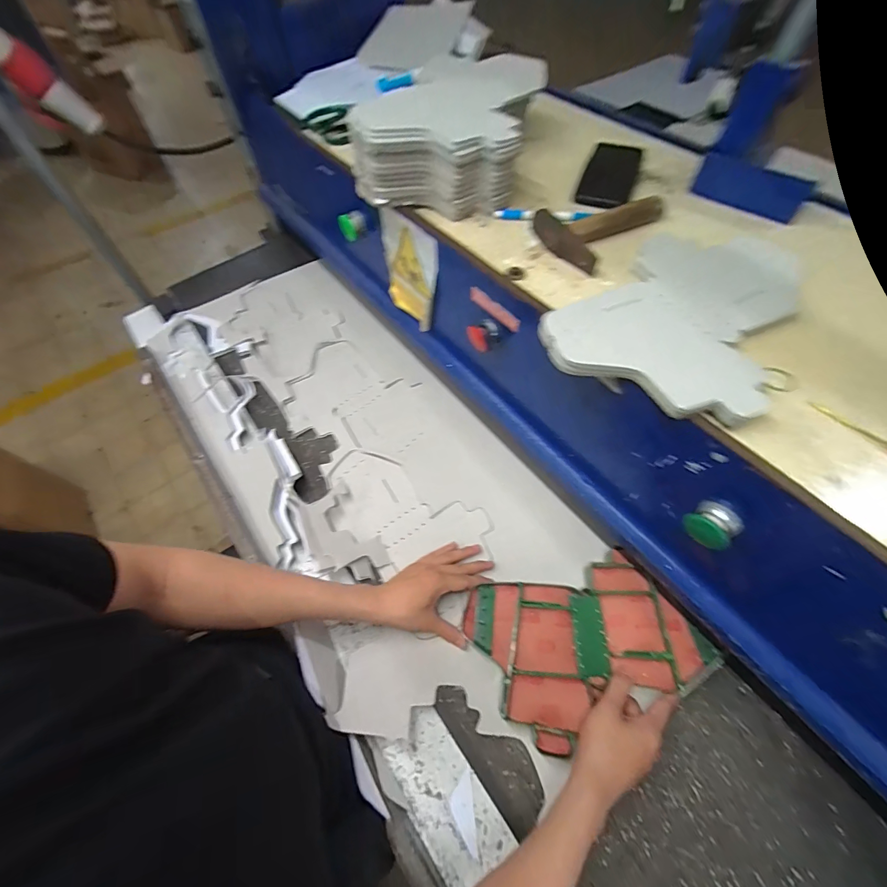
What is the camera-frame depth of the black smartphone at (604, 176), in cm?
55.4
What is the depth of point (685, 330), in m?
0.393
